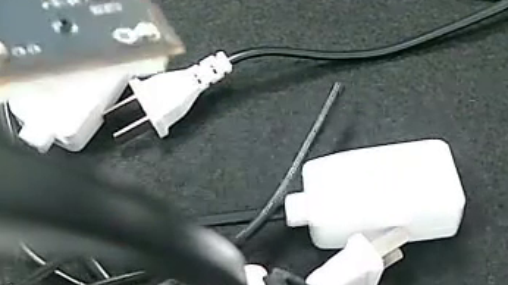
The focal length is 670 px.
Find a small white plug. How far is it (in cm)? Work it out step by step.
Pixel: (353, 272)
Endpoints: (345, 244), (379, 281)
Span in pixels = √((379 − 345)² + (281 − 244)²) = 50 px
Physical span ≈ 1.6 cm
Distance from the camera = focal length × physical span / span in pixels = 670 × 1.6 / 50 = 21.4 cm
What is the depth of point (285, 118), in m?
0.255
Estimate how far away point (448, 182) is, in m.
0.212
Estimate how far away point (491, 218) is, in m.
0.227
